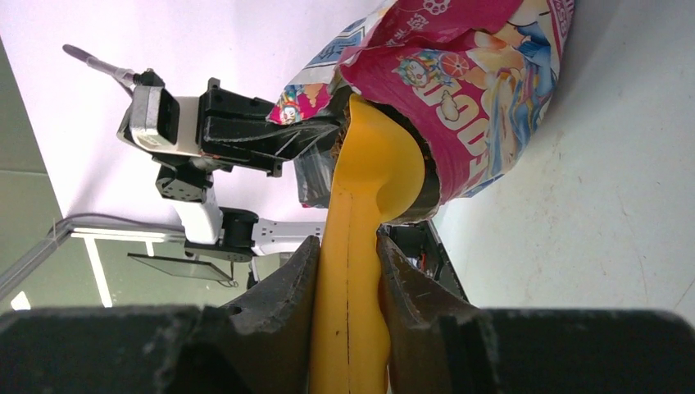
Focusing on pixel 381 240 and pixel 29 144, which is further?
pixel 29 144

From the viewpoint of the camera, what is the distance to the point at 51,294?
1195 mm

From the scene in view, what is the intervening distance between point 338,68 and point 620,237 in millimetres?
251

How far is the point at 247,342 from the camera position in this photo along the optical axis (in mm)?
45

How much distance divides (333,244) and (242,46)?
0.795 meters

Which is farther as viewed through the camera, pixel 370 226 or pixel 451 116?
pixel 451 116

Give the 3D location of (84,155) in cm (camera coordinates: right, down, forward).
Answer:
(-67.6, -10.7, 88.4)

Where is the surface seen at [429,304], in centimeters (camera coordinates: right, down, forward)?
(1.7, 2.3, 7.6)

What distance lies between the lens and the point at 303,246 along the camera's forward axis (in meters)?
0.125

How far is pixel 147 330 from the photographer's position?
0.033 m

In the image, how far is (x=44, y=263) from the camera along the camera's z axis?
89.7 centimetres

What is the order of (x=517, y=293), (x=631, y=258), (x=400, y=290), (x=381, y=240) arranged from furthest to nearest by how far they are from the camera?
(x=517, y=293) > (x=631, y=258) > (x=381, y=240) > (x=400, y=290)

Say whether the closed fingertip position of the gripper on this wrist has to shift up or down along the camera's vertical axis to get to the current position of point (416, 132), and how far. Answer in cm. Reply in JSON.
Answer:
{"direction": "up", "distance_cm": 5.9}

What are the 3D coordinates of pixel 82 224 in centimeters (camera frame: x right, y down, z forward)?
(-73.8, 7.4, 96.0)

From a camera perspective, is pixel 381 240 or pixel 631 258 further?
pixel 631 258

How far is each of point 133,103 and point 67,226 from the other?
887 mm

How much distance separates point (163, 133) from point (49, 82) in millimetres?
740

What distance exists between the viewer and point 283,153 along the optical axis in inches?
14.93

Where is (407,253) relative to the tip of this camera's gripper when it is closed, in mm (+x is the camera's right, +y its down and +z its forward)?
(112, 90, 537)

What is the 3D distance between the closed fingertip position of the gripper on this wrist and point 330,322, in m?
0.054

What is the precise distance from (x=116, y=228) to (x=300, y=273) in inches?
42.71

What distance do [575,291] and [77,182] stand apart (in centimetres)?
110.8

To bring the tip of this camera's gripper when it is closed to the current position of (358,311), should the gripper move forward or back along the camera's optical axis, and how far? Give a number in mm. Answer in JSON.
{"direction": "back", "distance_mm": 49}

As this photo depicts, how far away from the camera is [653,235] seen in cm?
24.7

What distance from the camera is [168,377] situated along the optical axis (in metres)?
0.031

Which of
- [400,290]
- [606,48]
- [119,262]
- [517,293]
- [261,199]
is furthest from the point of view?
[119,262]

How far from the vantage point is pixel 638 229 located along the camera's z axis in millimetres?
259
